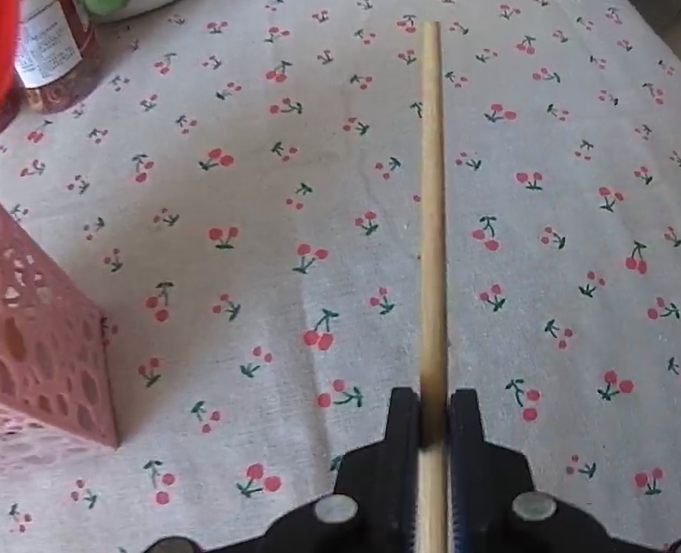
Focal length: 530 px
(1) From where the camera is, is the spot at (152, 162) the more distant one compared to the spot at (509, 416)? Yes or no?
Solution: yes
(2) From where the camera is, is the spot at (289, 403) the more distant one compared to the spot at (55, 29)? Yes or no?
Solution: no
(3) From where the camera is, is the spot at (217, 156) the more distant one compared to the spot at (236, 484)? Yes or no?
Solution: yes
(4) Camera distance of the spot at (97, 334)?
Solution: approx. 21.5 cm
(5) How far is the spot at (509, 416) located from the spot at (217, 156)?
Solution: approx. 18.4 cm
